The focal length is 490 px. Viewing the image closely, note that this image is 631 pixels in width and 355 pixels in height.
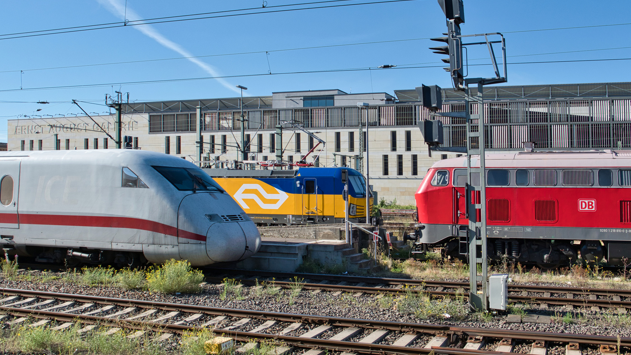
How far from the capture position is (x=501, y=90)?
163 feet

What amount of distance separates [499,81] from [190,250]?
7.54m

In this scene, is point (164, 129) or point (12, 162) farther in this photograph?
point (164, 129)

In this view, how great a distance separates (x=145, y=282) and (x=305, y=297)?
3.62 m

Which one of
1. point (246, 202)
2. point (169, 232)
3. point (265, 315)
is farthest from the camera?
point (246, 202)

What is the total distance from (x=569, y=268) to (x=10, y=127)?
57934 mm

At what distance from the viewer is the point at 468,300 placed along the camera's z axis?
9766 mm

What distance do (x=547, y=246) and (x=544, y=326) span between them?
21.3 feet

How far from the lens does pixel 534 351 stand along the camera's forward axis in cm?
678

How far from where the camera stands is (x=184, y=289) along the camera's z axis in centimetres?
1057

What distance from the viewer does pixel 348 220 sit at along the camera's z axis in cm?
1597

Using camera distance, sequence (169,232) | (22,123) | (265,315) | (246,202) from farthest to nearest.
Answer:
(22,123), (246,202), (169,232), (265,315)

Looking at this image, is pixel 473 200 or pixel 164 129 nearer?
pixel 473 200

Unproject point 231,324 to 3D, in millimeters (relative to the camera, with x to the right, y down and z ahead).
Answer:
(-1428, 2480, 8293)

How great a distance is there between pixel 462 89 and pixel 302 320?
16.7 ft

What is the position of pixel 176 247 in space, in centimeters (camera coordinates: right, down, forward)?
(-324, 162, 1138)

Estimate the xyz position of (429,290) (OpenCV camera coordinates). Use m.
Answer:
(2.43, 2.42, 10.42)

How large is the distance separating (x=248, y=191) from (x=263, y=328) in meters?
15.7

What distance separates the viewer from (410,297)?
30.7ft

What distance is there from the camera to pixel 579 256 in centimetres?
1368

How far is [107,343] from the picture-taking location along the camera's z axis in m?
6.53

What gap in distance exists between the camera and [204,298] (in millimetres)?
10271

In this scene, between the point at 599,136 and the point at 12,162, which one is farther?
the point at 599,136
